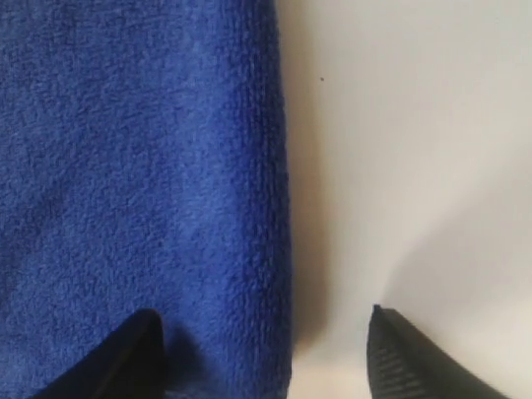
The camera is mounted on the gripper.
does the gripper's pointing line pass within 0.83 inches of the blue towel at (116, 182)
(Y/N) N
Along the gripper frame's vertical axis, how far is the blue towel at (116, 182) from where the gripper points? Shift 37 millimeters up.
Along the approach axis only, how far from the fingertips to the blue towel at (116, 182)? Looks like 14 millimeters.
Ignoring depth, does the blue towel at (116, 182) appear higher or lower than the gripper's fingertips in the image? The blue towel at (116, 182) is higher in the image.
